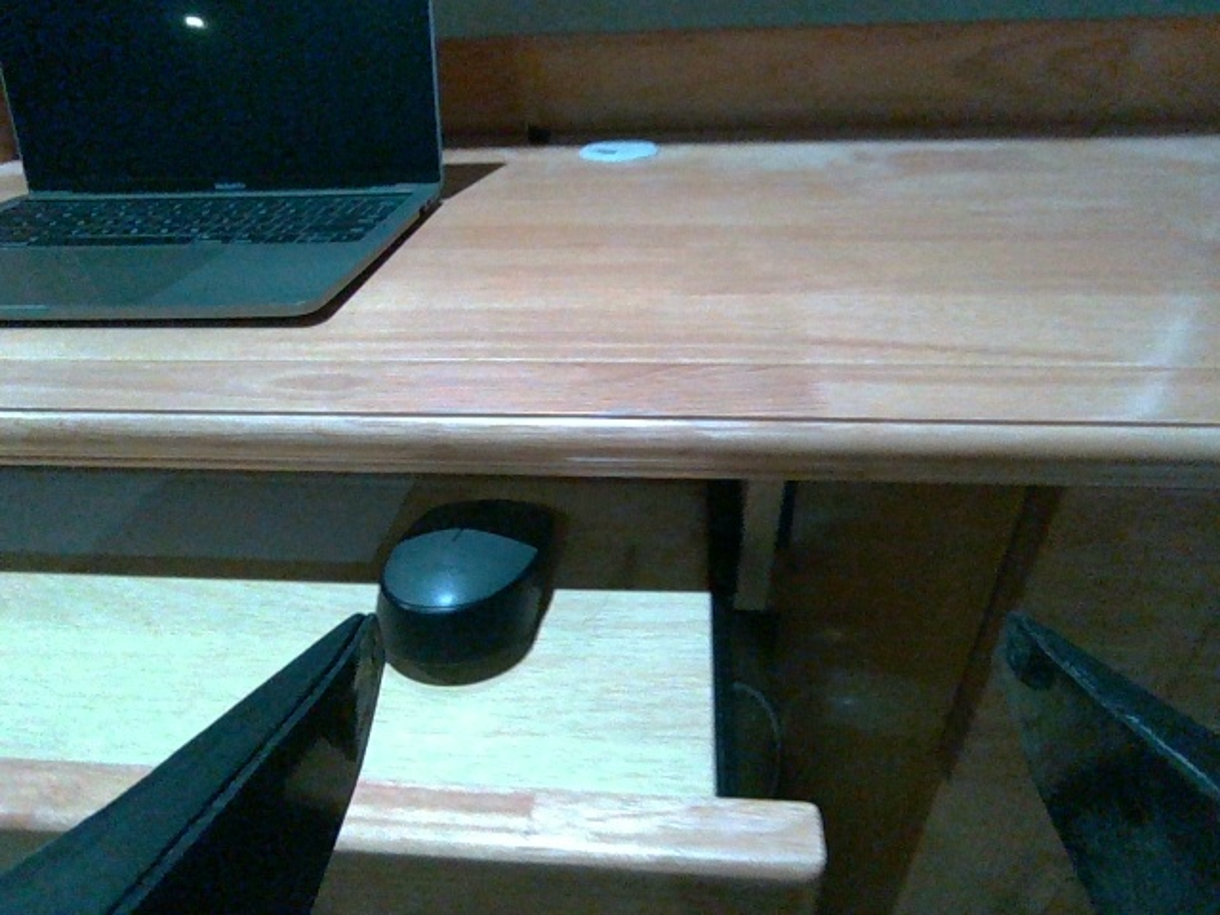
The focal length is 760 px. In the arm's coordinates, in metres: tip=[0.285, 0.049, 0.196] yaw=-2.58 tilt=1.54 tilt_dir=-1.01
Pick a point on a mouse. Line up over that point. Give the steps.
Mouse: at (464, 591)
Spot straight below the gripper: (685, 886)
Offset right in the image ≈ -0.067 m
Offset up in the image ≈ 0.128 m
Image right, in the arm's axes = (cos(yaw), sin(yaw)) = (cos(-2.58), sin(-2.58)) = (-0.846, -0.533)
Image up, in the arm's axes = (-sin(yaw), cos(yaw)) = (0.533, -0.846)
Move = offset right × image right + offset up × image up = -0.067 × (-0.846, -0.533) + 0.128 × (0.533, -0.846) = (0.125, -0.073) m
Target = tip + move = (0.285, 0.049) + (0.125, -0.073) = (0.410, -0.024) m
Length of the move = √(0.125² + (-0.073)²) = 0.145 m
Lined up to begin with (within 0.02 m)? 0.145 ≥ 0.02, so no
